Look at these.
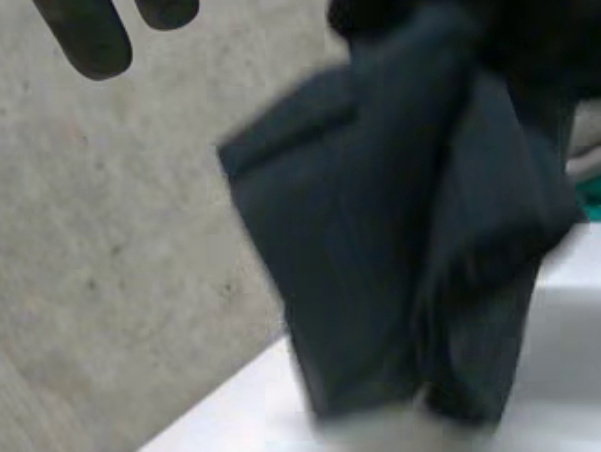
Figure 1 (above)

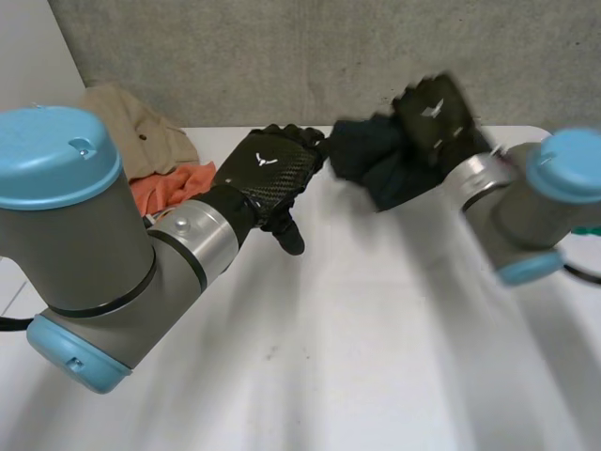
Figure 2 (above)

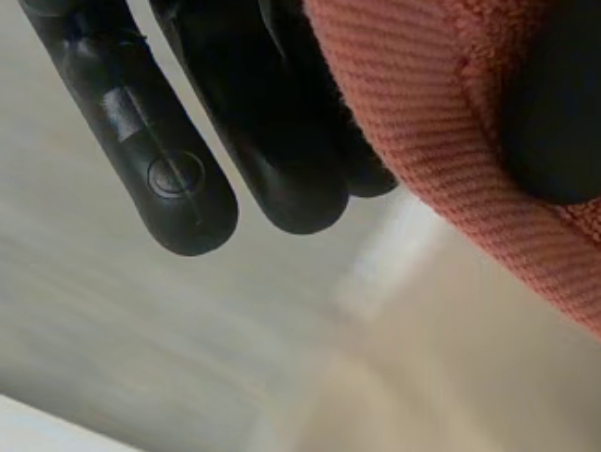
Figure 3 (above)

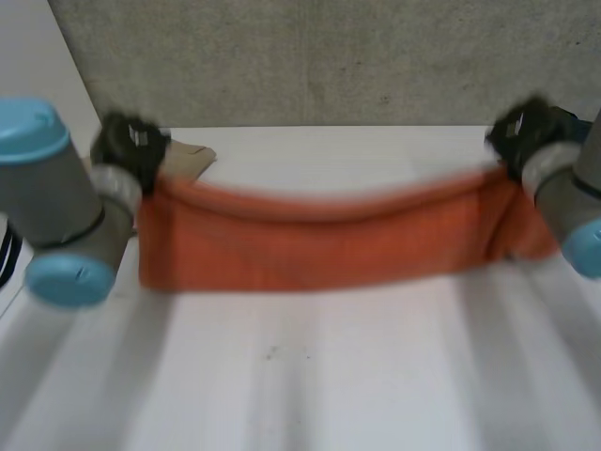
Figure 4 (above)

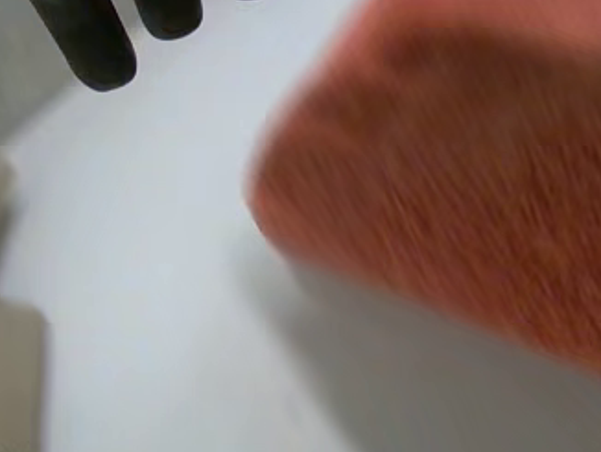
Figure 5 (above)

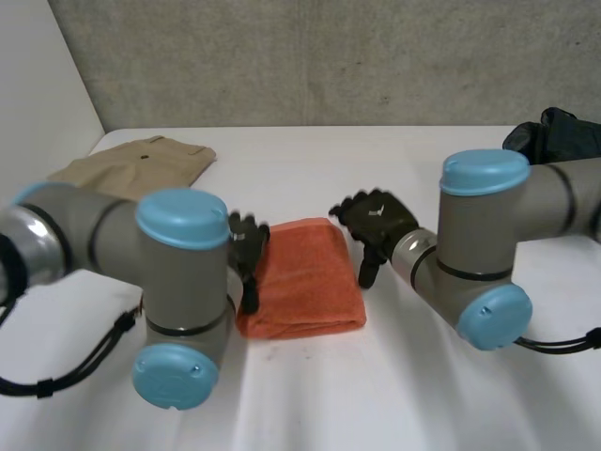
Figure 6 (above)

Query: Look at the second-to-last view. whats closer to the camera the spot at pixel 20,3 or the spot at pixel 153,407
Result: The spot at pixel 153,407.
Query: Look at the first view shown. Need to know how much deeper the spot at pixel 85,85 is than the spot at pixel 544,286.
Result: Roughly 14.4 cm.
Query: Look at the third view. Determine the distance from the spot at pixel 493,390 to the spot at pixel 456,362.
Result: Roughly 2.2 cm.
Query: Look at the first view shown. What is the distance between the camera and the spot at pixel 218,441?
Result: Roughly 60.5 cm.
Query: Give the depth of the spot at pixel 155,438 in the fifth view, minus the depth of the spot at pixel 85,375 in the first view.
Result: -43.8 cm.
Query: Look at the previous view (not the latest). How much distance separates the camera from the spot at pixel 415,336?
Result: Roughly 19.7 cm.
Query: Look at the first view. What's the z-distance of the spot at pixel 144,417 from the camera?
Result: Roughly 69.4 cm.
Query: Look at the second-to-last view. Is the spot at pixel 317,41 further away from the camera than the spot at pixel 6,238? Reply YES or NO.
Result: NO.
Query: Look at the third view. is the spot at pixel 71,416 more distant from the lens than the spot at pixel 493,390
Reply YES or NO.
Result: YES.
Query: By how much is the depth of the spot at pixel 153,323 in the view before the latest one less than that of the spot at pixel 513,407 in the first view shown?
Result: 14.5 cm.
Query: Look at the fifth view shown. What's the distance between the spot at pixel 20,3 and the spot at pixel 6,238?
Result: Roughly 26.3 cm.
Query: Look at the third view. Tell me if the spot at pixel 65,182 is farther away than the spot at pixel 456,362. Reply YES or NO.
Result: YES.
